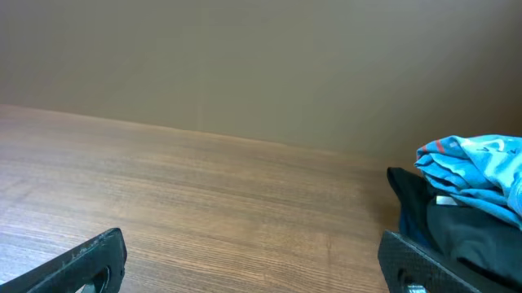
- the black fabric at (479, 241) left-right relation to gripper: right
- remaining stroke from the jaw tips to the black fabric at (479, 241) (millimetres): 119
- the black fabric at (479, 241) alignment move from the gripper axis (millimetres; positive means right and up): [209, -115]
